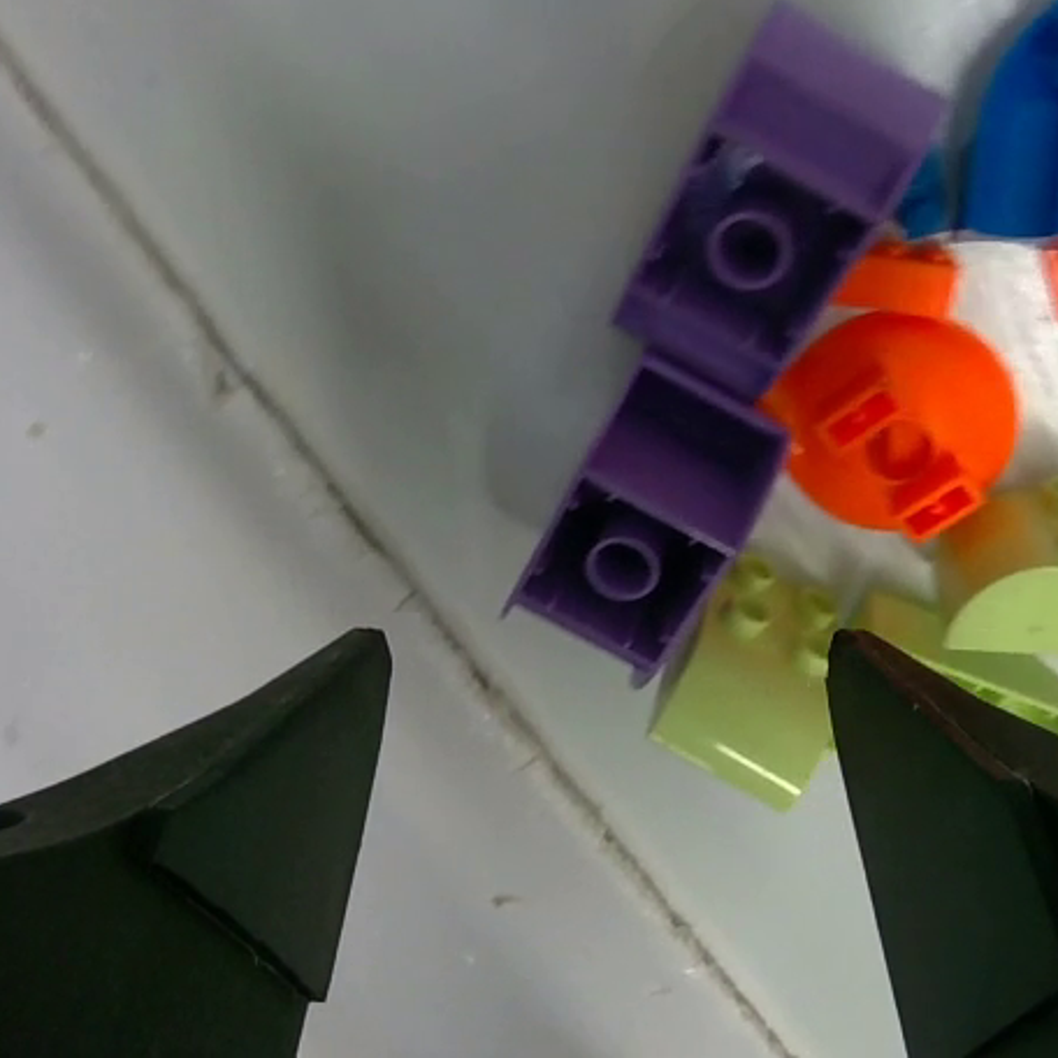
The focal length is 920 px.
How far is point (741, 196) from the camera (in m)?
0.146
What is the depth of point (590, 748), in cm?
24.1
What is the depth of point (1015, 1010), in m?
0.080
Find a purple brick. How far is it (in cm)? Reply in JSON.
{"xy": [660, 511], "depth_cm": 15.5}
